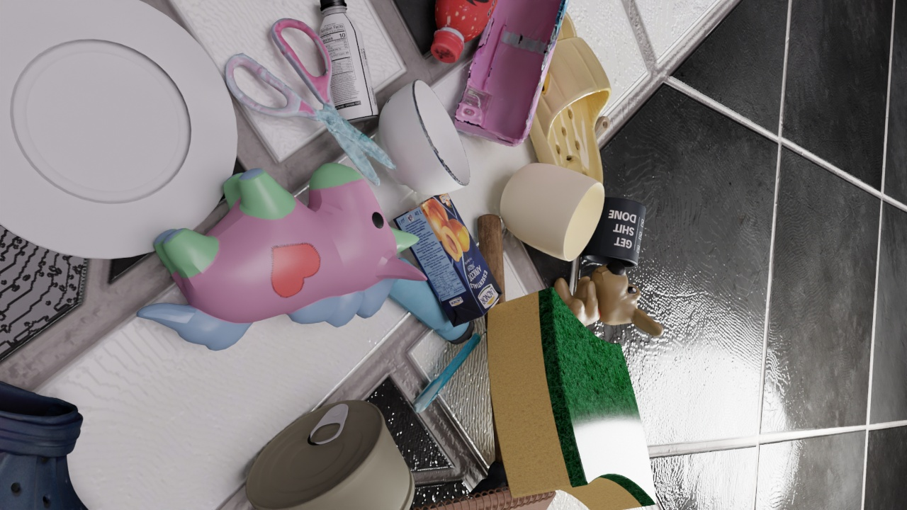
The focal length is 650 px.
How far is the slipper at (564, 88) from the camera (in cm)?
78.6
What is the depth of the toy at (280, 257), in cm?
55.2
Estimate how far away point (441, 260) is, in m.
0.65
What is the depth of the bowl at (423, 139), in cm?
64.3
